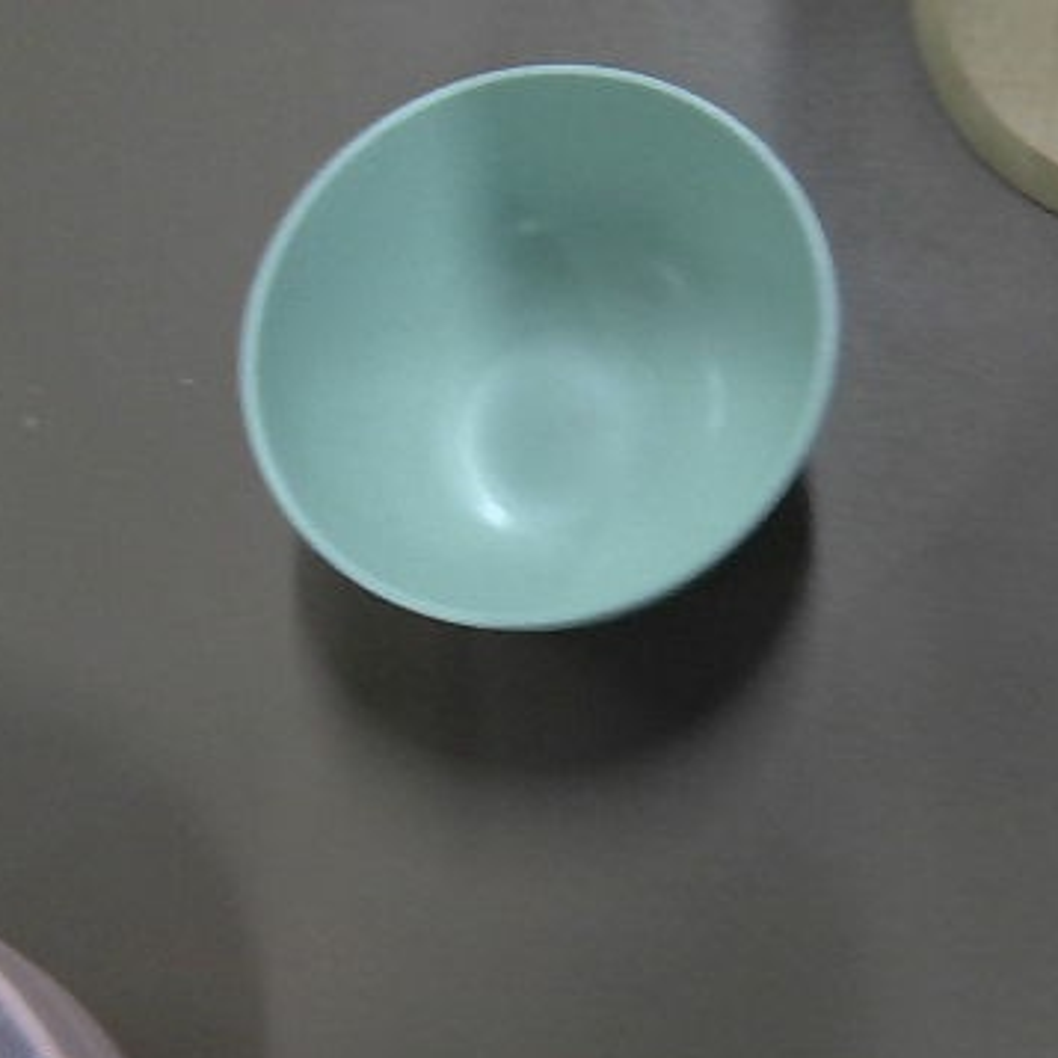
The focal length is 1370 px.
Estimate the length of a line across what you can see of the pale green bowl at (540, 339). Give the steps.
True span ≈ 13.5 cm
Edges: (241, 346), (834, 346)
Span in pixels = 834 - 241 = 593 px
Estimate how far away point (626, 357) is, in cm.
35.9
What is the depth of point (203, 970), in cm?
35.1
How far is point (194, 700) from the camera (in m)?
0.365
